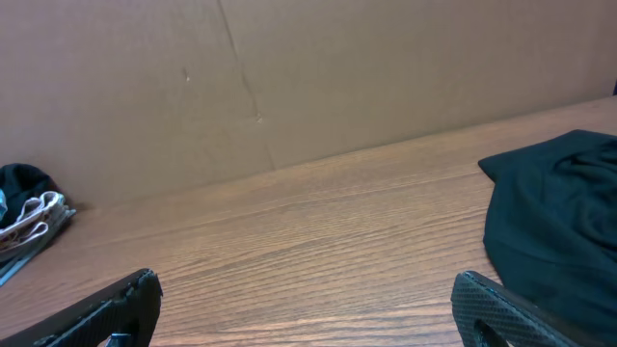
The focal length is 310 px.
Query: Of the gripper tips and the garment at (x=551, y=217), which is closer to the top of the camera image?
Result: The garment at (x=551, y=217) is closer to the top edge than the gripper tips.
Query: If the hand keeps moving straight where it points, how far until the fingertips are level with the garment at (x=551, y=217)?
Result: 7.9 inches from the fingertips.
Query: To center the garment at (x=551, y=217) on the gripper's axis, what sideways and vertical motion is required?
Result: Shift 9.9 inches to the right and 4.0 inches down.
